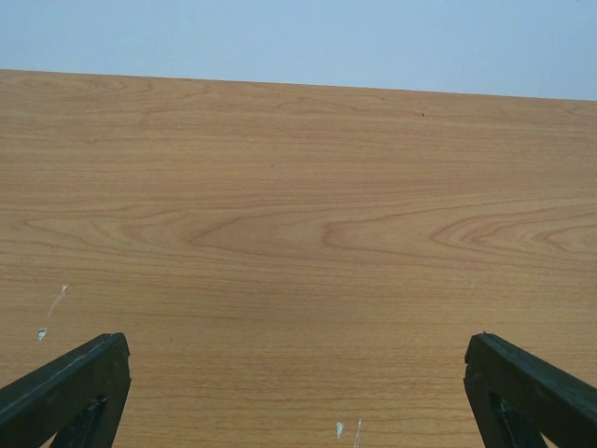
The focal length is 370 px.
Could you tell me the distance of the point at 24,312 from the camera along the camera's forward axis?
248mm

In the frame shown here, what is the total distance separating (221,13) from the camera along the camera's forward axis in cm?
34.6

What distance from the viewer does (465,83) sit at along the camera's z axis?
16.06 inches

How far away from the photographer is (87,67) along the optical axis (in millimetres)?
391

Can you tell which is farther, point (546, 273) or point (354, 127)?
point (354, 127)

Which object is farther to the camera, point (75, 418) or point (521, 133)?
point (521, 133)

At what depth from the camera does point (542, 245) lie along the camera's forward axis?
1.005 ft

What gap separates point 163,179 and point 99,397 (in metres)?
0.26

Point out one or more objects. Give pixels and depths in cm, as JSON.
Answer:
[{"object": "table", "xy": [298, 233], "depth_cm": 29.7}]

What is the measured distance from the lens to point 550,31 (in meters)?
0.36

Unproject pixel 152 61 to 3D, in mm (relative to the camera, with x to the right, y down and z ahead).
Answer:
(-152, -175, 385)

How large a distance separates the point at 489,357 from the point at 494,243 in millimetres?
253

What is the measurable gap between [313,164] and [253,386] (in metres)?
0.20

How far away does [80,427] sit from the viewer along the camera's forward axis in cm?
8.0

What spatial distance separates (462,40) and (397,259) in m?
0.25

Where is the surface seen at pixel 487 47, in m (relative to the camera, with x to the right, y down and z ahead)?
(0.199, -0.185, 0.374)

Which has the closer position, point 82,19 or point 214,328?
point 214,328

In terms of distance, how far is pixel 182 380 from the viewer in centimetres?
23.0
